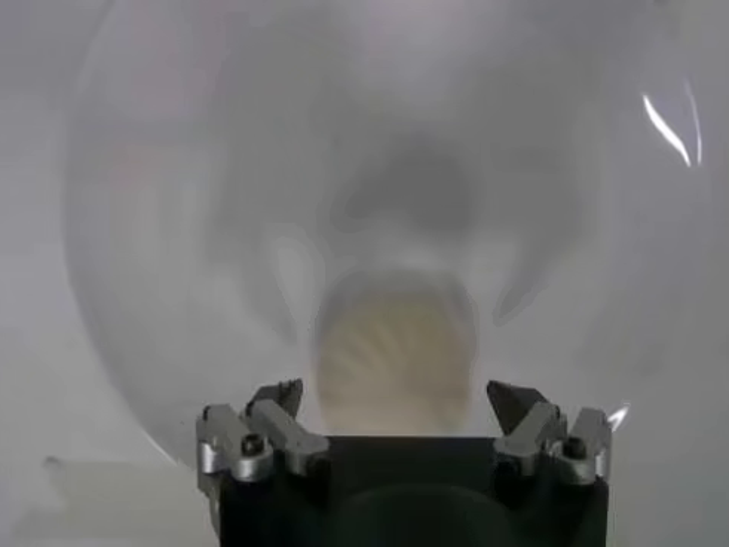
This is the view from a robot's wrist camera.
point x=311, y=48 distance to camera:
233 millimeters.
pixel of the baozi:
x=395, y=350
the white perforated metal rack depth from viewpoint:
Not found.
